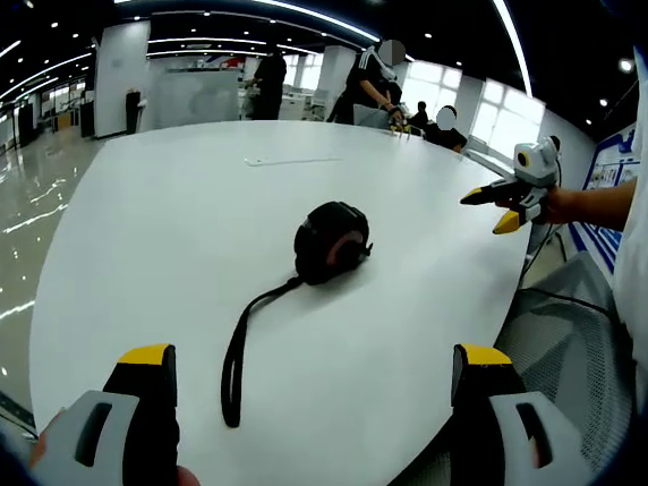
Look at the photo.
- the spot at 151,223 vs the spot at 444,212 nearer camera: the spot at 151,223
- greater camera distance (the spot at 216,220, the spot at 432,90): the spot at 432,90
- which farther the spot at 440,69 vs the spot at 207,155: the spot at 440,69
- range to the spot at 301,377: 182 mm
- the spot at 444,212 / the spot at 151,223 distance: 615 mm
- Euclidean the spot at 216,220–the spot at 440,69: 6475 mm
